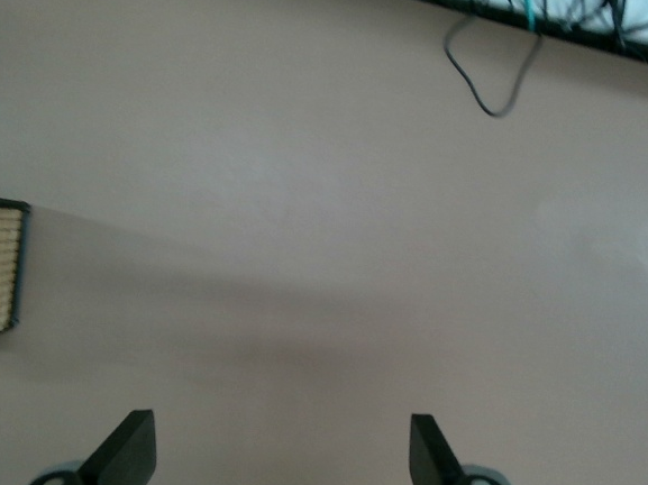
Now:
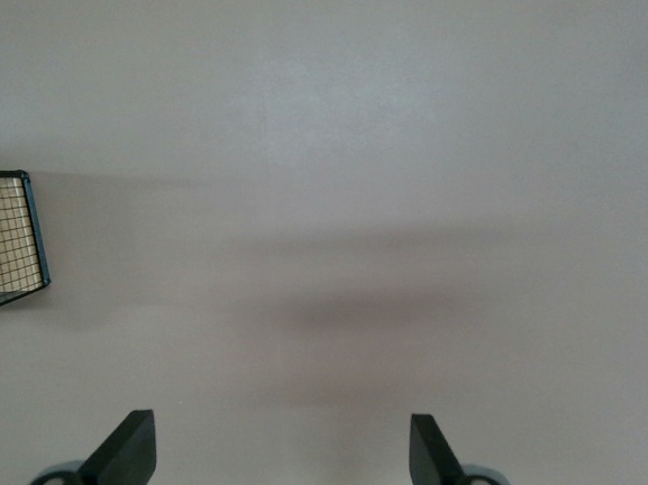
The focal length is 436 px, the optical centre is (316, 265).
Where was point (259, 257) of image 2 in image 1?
[254, 335]
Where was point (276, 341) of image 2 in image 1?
[250, 419]
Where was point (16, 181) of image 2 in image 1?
[17, 213]
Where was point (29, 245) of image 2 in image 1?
[8, 282]
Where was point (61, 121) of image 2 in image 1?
[83, 165]
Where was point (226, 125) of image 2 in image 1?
[251, 208]
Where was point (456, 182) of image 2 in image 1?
[439, 299]
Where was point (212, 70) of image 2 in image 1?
[251, 157]
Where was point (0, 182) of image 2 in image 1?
out of view
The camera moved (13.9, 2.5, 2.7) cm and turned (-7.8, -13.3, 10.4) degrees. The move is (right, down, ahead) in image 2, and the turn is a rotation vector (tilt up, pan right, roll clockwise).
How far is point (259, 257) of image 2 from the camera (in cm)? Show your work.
In image 1: (254, 335)
Lens distortion: small
Without the rotation = (254, 335) rotated by (7.8, 13.3, -10.4) degrees = (364, 276)
Disparity in x = 364 - 259 = 105 px
Pixels from centre = 364 - 316 = 48 px
Depth = (focal length × move right - pixels from centre × move ahead) / disparity = (436 × 13.9 - 48 × 2.7) / 105 = (6060.4 - 129.6) / 105 = 5930.8 / 105 = 56.5 cm
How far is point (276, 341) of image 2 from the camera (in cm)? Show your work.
In image 1: (250, 419)
Lens distortion: small
Without the rotation = (250, 419) rotated by (7.8, 13.3, -10.4) degrees = (374, 355)
Disparity in x = 374 - 276 = 98 px
Pixels from centre = 374 - 316 = 58 px
Depth = (focal length × move right - pixels from centre × move ahead) / disparity = (436 × 13.9 - 58 × 2.7) / 98 = (6060.4 - 156.6) / 98 = 5903.8 / 98 = 60.2 cm
